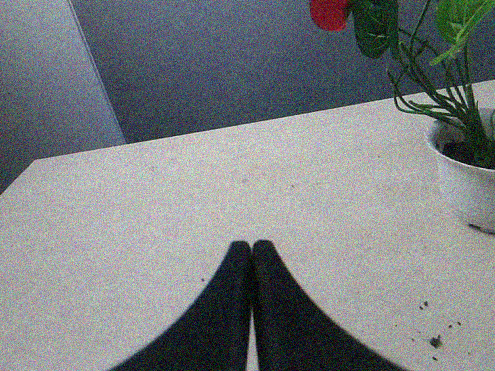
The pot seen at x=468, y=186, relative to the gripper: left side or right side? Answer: right
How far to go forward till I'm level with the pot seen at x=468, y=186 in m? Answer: 0.237
